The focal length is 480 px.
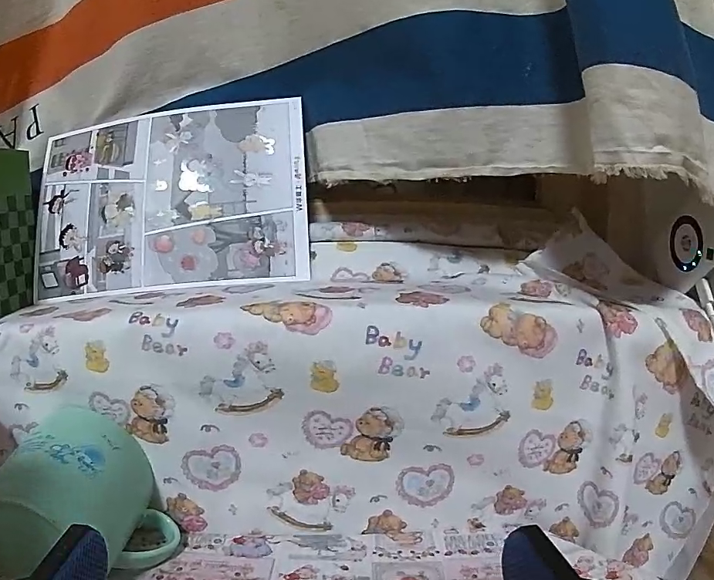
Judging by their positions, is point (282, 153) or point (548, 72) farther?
point (282, 153)

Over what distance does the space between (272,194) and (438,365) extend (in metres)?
0.191

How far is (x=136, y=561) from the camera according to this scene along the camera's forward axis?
219 mm

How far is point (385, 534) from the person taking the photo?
0.908 feet

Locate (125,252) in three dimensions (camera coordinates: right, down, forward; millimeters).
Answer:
(-177, -35, 339)

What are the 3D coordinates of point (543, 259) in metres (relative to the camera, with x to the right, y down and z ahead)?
(0.143, -0.028, 0.347)

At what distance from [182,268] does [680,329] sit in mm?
356

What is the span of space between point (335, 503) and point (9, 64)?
0.464 meters

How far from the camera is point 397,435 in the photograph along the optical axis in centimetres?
26.7

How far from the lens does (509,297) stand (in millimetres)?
285

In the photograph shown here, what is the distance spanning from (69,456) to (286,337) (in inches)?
5.34

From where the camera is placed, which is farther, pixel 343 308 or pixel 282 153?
pixel 282 153

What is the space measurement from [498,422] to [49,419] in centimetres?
27.4

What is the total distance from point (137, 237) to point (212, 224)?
2.38 inches

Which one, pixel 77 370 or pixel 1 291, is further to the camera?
pixel 1 291

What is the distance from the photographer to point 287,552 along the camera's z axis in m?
0.256

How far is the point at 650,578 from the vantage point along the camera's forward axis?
20.9 centimetres

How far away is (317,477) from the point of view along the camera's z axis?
0.888 feet

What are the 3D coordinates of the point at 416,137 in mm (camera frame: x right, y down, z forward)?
(40, -101, 301)

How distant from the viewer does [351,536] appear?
10.83 inches

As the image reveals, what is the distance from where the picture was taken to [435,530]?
0.280m
